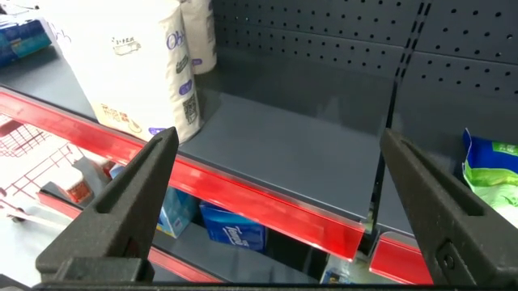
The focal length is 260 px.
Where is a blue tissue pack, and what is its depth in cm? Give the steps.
Location: (232, 229)
Opposite edges: (203, 218), (264, 243)
Span in pixels = √((264 - 203)² + (243 - 218)²) = 66 px
Physical span ≈ 14.2 cm
Depth = focal length · physical span / span in pixels = 260 · 14.2 / 66 = 55.9 cm
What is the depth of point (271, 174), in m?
0.309
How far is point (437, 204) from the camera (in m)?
0.082
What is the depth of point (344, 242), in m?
0.274
